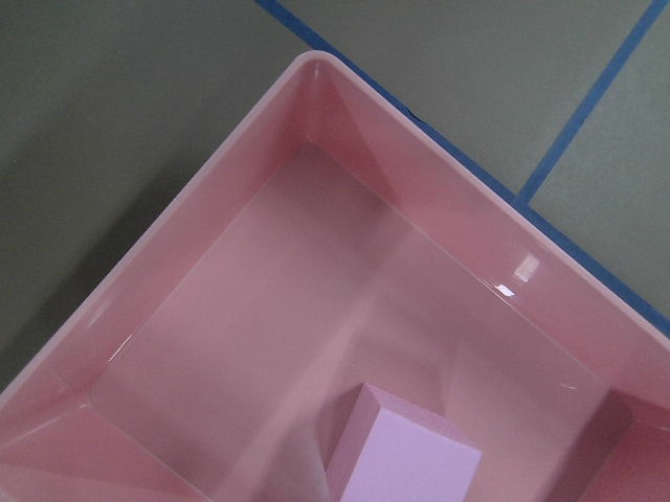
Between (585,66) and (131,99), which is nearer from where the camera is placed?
(131,99)

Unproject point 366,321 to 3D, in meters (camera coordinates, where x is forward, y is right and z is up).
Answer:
(0.323, 0.021, -0.046)

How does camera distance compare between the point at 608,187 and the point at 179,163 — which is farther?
the point at 608,187

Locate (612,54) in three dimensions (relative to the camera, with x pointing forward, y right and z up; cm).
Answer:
(35.7, 20.5, 14.7)

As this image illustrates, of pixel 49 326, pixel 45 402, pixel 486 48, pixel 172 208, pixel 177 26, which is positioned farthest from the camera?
pixel 486 48

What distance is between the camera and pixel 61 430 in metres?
0.265

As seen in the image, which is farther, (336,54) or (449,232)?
(336,54)

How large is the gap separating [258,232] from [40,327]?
14.9cm

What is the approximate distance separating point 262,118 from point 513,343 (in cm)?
22.4

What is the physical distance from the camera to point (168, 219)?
220 millimetres

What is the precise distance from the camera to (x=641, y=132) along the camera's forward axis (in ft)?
1.168

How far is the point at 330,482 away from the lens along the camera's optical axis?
0.954 feet

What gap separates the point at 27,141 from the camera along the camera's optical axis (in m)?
0.312

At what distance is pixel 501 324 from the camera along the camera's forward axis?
1.090 ft

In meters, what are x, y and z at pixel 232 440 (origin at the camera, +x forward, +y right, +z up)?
(0.310, -0.065, -0.120)

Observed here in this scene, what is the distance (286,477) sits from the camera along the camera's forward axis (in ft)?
1.023

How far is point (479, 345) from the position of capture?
1.082 ft

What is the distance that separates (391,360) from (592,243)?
16.8 cm

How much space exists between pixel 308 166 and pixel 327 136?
2.6 centimetres

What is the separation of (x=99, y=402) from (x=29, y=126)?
0.183m

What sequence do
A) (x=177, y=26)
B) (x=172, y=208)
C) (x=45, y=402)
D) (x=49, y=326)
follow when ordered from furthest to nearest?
1. (x=177, y=26)
2. (x=49, y=326)
3. (x=45, y=402)
4. (x=172, y=208)

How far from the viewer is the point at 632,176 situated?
0.353 metres
